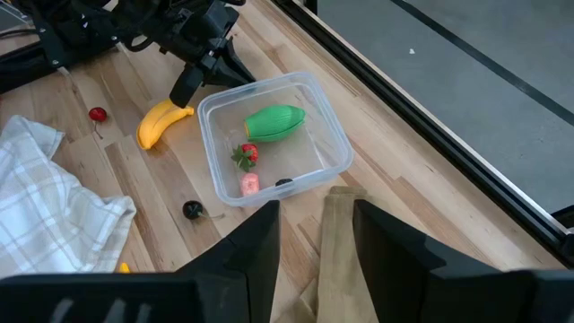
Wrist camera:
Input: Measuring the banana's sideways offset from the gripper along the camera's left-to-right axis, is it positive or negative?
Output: negative
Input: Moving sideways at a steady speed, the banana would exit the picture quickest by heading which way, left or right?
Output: left
